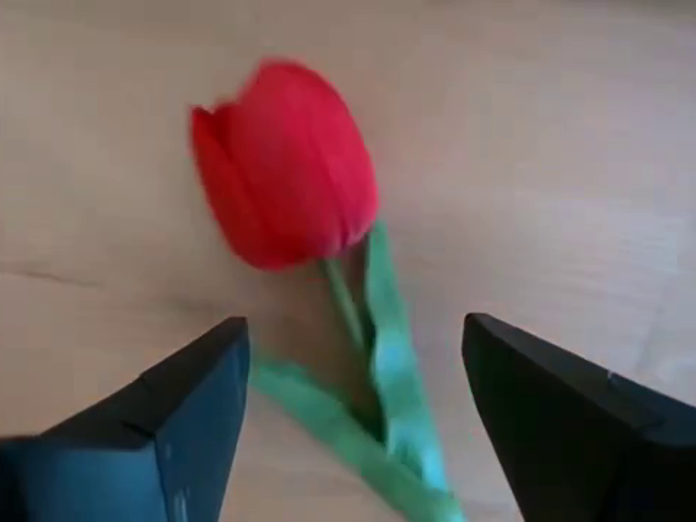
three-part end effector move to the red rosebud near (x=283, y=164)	Left: 0.015 meters; up: 0.039 meters; forward: 0.004 meters
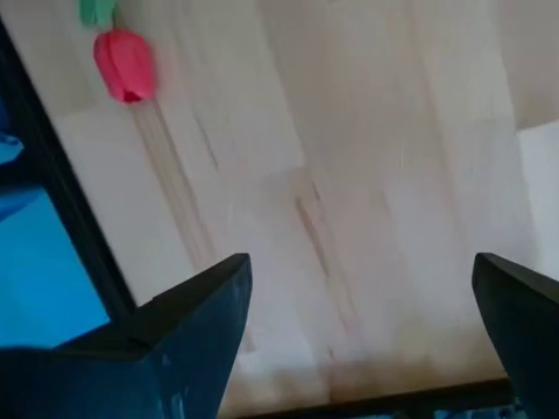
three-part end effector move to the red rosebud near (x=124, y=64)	Left: 0.147 meters; up: 0.056 meters; forward: 0.172 meters
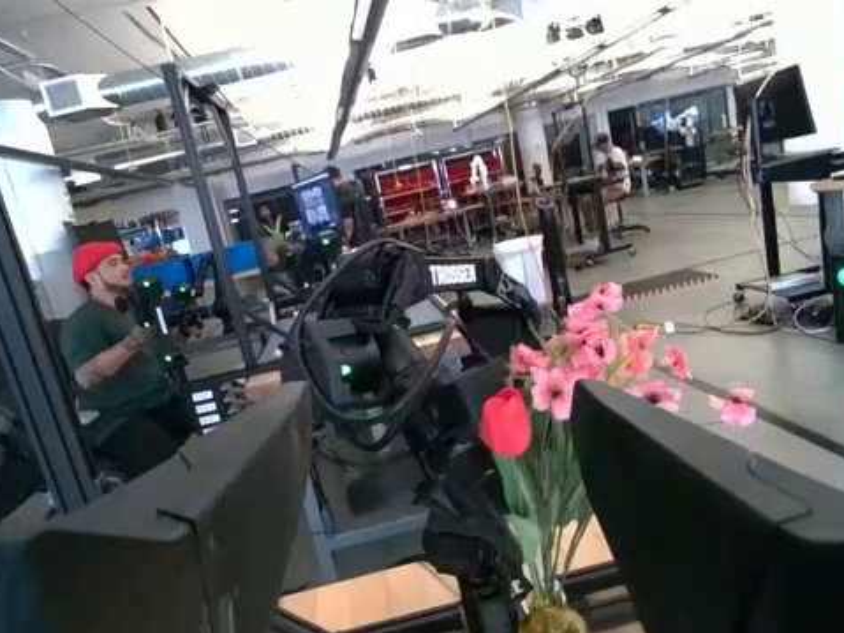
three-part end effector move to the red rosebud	Right: 0.084 meters; down: 0.174 meters; forward: 0.278 meters
